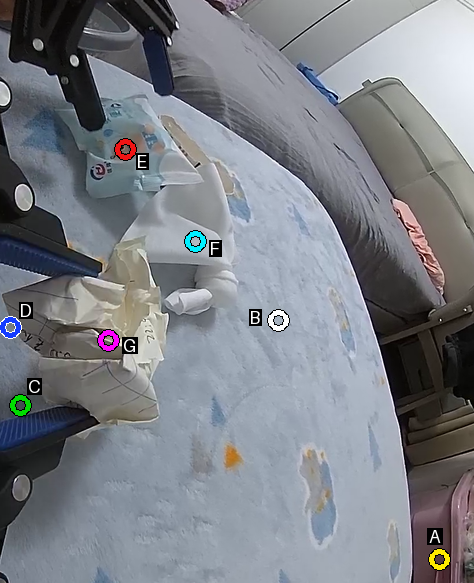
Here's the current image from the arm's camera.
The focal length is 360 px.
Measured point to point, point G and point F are thirteen centimetres apart.
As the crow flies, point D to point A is one hundred thirteen centimetres.
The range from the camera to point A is sixty-seven centimetres.
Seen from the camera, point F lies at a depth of twenty-three centimetres.
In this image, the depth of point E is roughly twenty-one centimetres.
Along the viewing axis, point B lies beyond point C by nineteen centimetres.
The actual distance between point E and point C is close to seventeen centimetres.
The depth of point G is ten centimetres.
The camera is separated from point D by fourteen centimetres.
